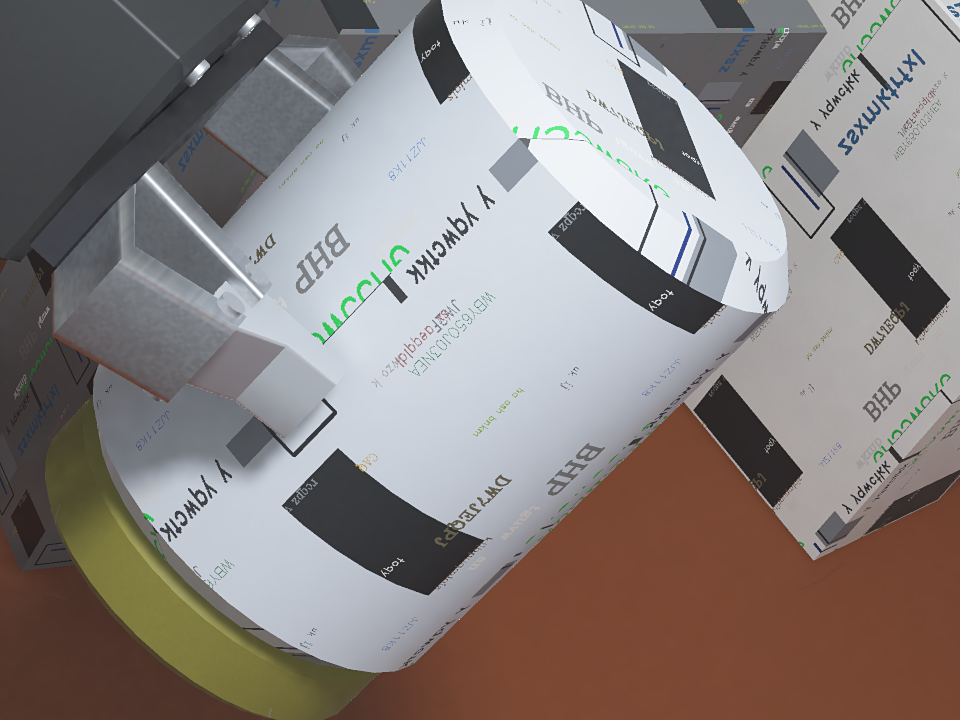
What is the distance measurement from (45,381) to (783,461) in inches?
9.76

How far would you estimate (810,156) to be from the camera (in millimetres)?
858

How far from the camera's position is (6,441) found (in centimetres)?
75.8

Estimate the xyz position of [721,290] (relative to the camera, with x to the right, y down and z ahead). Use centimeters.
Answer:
(3.9, -1.1, 49.1)

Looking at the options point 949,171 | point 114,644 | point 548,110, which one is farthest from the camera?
point 949,171

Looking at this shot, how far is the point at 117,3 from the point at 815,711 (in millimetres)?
427

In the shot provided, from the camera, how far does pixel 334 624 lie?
1.692 feet

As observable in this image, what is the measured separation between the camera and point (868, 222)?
84.9 centimetres

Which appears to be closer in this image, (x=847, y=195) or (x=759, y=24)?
(x=759, y=24)

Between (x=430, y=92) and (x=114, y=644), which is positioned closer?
(x=430, y=92)

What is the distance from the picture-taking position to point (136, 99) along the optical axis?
49.2 centimetres

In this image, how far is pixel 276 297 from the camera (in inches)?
19.76

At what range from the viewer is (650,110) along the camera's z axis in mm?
517

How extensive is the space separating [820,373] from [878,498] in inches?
1.62

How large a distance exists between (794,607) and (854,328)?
0.083 meters

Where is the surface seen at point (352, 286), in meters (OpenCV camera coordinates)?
(-0.021, -0.012, 0.493)

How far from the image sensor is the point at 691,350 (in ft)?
1.633

